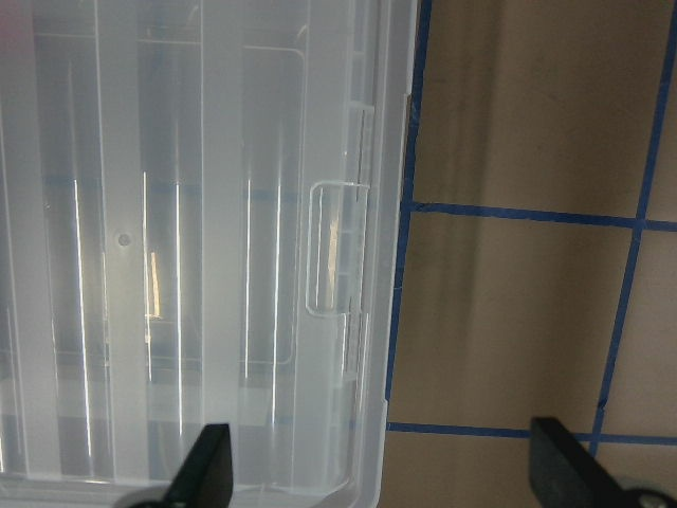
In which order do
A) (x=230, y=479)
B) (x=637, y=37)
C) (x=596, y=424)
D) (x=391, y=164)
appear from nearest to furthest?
(x=230, y=479), (x=391, y=164), (x=637, y=37), (x=596, y=424)

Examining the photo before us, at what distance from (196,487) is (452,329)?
426 mm

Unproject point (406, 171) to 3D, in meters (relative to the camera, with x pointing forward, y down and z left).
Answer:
(0.476, -0.081, -0.065)

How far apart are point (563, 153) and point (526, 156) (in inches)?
1.44

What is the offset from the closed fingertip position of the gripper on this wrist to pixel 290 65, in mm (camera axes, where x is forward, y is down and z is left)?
(263, -222, 55)

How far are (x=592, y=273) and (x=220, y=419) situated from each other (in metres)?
0.399

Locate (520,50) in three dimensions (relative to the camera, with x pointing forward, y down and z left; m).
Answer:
(0.455, -0.191, -0.168)

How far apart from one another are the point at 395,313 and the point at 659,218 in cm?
28.3

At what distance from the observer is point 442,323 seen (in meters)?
0.509

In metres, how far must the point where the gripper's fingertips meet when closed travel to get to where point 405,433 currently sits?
0.402

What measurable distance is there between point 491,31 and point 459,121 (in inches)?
3.31

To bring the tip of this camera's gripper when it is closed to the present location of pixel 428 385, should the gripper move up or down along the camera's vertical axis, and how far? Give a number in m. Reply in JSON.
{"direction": "down", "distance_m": 0.081}

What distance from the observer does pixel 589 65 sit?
0.460m

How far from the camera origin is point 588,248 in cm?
49.7

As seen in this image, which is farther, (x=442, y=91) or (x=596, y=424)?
(x=596, y=424)

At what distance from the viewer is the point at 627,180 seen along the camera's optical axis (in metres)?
0.484

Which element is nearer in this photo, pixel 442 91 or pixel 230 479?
pixel 230 479

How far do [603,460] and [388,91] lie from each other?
0.496m

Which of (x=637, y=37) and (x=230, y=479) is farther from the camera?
(x=637, y=37)

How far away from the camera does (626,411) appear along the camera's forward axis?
0.537m

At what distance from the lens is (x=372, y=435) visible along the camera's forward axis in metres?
0.353

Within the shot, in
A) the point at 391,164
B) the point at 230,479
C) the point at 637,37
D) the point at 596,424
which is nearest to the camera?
the point at 230,479

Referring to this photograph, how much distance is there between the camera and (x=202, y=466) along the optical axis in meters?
0.121

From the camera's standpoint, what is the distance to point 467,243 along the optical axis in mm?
492

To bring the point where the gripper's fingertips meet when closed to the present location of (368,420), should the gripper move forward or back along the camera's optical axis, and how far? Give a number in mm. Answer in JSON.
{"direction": "forward", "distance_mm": 190}

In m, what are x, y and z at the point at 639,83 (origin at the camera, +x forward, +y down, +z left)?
(0.465, -0.164, -0.285)

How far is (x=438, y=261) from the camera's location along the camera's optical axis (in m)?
0.495
